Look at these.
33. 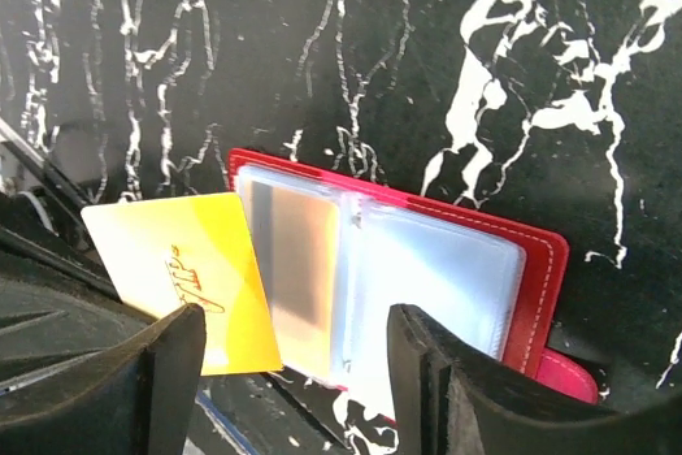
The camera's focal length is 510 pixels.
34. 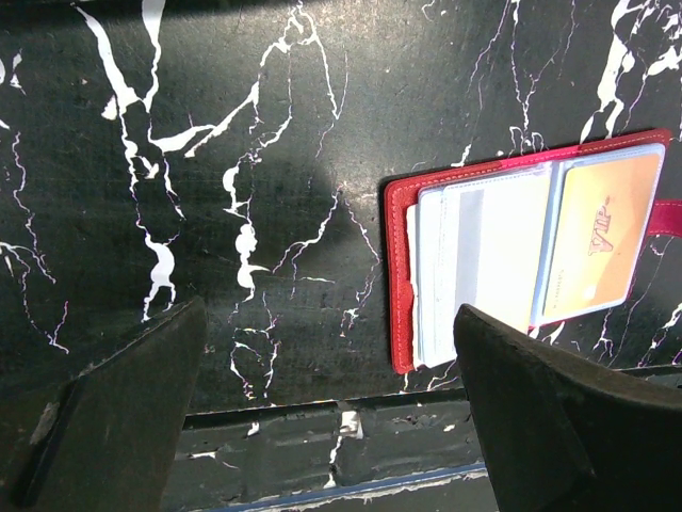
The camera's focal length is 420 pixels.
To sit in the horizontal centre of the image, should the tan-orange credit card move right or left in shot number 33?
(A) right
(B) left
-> (A) right
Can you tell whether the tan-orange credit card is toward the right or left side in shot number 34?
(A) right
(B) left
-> (A) right
